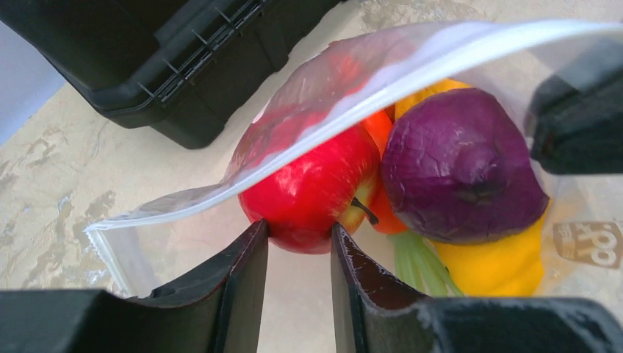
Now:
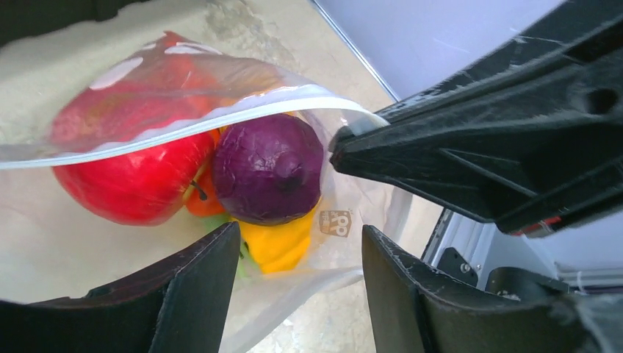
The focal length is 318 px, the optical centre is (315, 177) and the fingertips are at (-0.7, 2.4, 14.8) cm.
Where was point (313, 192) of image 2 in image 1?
[532, 196]
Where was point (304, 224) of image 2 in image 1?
[528, 243]
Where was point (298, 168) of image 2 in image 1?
[491, 165]
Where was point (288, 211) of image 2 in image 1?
[490, 227]
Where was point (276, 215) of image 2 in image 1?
[471, 232]
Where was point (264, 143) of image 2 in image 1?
[436, 136]
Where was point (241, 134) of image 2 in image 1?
[405, 131]
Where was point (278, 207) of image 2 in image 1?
[471, 223]
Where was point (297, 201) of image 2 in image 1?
[504, 212]
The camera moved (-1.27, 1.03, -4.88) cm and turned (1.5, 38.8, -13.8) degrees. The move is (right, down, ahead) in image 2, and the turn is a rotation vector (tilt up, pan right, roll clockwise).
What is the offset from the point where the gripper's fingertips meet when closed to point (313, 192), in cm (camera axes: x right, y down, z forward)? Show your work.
Match in image 1: (532, 196)
Lens distortion: small
Corrected for the turn = (532, 196) rotated by (-1.5, -38.8, 13.8) degrees = (282, 220)
Disparity in x = 282 − 313 = -31 px
Pixels from centre = 282 − 315 = -33 px
Depth = (focal length × move right − pixels from centre × move ahead) / disparity = (318 × (-1.27) − (-33) × (-4.88)) / (-31) = (-403.86 − 161.04) / (-31) = -564.9 / (-31) = 18.2 cm
Right of the camera = (x − centre x) × depth / focal length = (313 − 315) × 18.2 / 318 = -0.1 cm
Down from the camera = (y − centre y) × depth / focal length = (192 − 177) × 18.2 / 318 = 0.9 cm
From the fingertips = (right, down, depth) − fingertips = (-0.1, 0.9, 18.2) − (-0.7, 2.4, 14.8) = (0.6, -1.5, 3.4) cm
Between the fingers? no
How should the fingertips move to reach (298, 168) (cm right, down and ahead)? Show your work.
Match in image 1: (491, 165)
Lens distortion: small
Corrected for the turn = (491, 165) rotated by (-1.5, -38.8, 13.8) degrees = (259, 187)
Disparity in x = 259 − 298 = -39 px
Pixels from centre = 259 − 315 = -56 px
Depth = (focal length × move right − pixels from centre × move ahead) / disparity = (318 × (-1.27) − (-56) × (-4.88)) / (-39) = (-403.86 − 273.28) / (-39) = -677.14 / (-39) = 17.4 cm
Right of the camera = (x − centre x) × depth / focal length = (298 − 315) × 17.4 / 318 = -0.9 cm
Down from the camera = (y − centre y) × depth / focal length = (168 − 177) × 17.4 / 318 = -0.5 cm
From the fingertips = (right, down, depth) − fingertips = (-0.9, -0.5, 17.4) − (-0.7, 2.4, 14.8) = (-0.2, -2.9, 2.6) cm
Between the fingers? no
